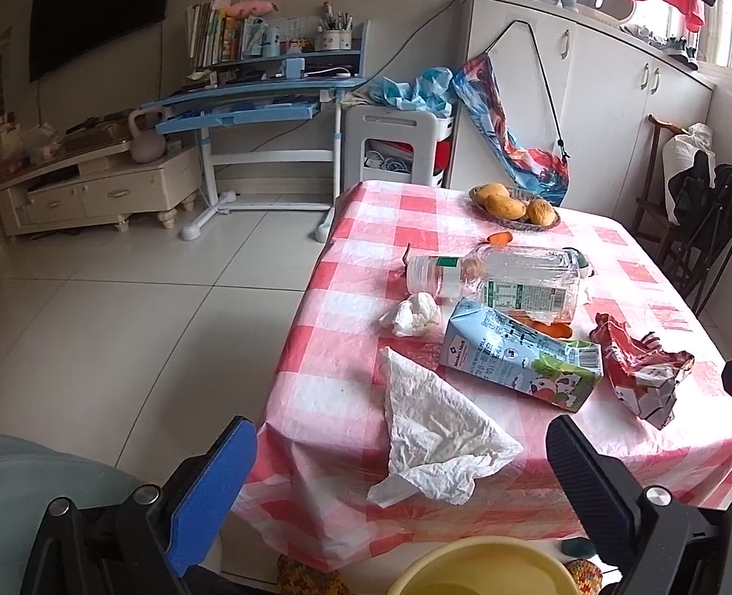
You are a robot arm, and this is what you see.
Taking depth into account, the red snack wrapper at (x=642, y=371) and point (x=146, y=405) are 90.2 centimeters apart.
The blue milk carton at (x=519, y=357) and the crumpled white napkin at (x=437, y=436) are 8.1 centimeters apart.
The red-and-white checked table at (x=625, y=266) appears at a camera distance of 42.5 centimeters.
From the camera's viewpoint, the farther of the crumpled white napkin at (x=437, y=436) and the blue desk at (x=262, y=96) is the blue desk.
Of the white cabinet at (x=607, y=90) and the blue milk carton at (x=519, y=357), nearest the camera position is the blue milk carton.
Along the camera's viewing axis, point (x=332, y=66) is 120.4 centimeters out.
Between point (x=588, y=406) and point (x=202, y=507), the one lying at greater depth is point (x=588, y=406).
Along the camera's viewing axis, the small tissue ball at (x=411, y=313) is 30.2 centimeters out.
